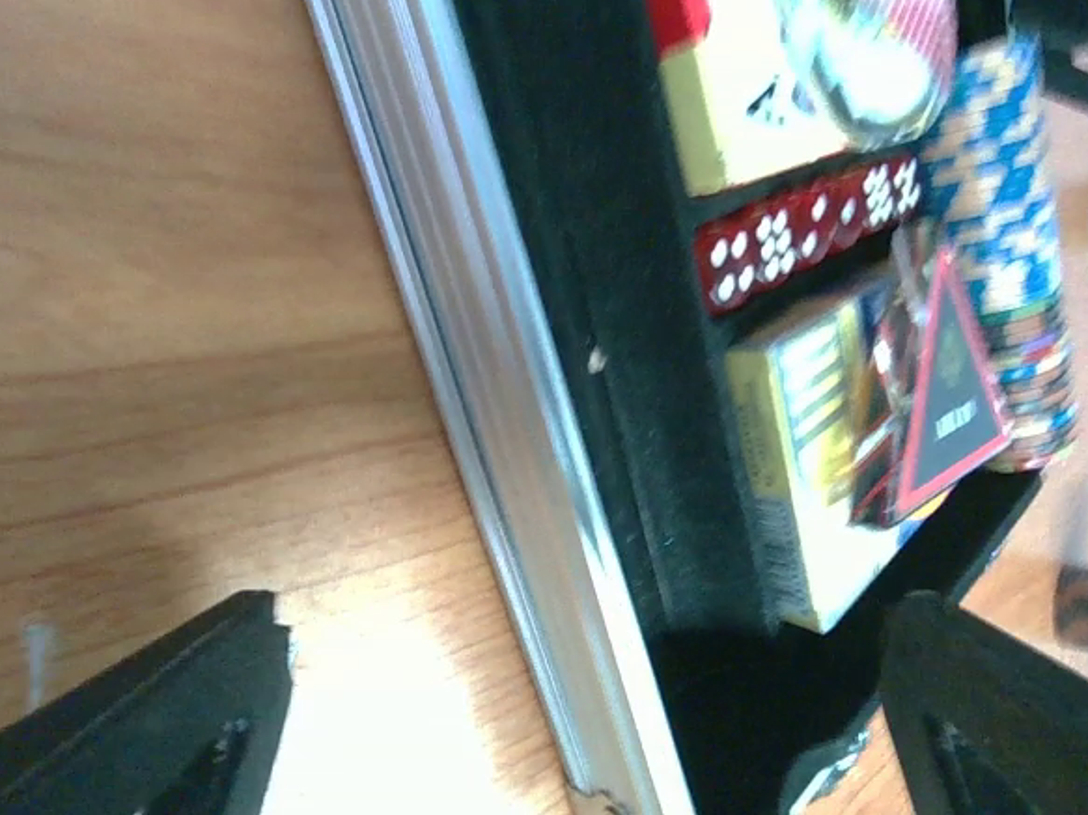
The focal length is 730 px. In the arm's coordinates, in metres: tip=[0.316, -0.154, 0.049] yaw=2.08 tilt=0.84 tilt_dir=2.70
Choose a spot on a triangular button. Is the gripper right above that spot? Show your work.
Triangular button: at (950, 390)
Spot straight below the gripper: (426, 578)
Error right in the picture ≈ 0.108 m
Error up in the picture ≈ 0.032 m
Picture right, in the arm's axes = (cos(yaw), sin(yaw)) = (cos(2.08), sin(2.08)) = (-0.487, 0.873)
Picture up, in the arm's axes = (-sin(yaw), cos(yaw)) = (-0.873, -0.487)
Move = error right · picture right + error up · picture up = 0.108 · (-0.487, 0.873) + 0.032 · (-0.873, -0.487) = (-0.081, 0.079) m
Target = tip + move = (0.316, -0.154) + (-0.081, 0.079) = (0.235, -0.075) m
Length of the move = √((-0.081)² + 0.079²) = 0.113 m
Lined up (within 0.02 m)? 0.113 ≥ 0.02, so no
